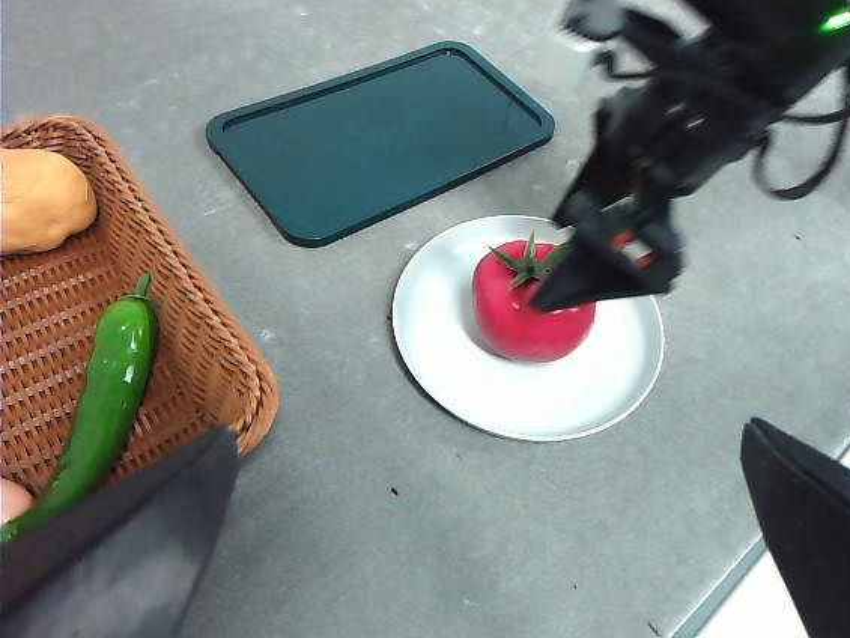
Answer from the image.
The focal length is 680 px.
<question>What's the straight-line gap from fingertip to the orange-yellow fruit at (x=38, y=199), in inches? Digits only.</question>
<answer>16.2</answer>
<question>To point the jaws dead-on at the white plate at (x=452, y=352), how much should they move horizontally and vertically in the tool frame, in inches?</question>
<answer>left: 1.1, then down: 5.4</answer>
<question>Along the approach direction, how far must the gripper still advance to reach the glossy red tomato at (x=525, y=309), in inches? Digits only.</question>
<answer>11.6</answer>
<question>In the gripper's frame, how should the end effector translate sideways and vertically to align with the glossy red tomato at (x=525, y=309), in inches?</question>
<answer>right: 0.8, then down: 3.9</answer>
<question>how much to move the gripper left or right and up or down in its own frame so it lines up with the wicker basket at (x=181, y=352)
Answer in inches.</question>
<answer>left: 7.2, then down: 4.4</answer>
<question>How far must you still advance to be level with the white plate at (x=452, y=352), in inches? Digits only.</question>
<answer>12.1</answer>
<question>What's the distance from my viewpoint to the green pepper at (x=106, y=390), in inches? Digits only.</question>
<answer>14.6</answer>
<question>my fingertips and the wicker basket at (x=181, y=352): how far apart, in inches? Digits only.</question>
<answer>13.2</answer>
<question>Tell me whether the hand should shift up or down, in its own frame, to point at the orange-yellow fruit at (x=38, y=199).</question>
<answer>down</answer>
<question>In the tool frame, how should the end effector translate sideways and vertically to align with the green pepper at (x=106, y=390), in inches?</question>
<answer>left: 8.2, then down: 4.5</answer>
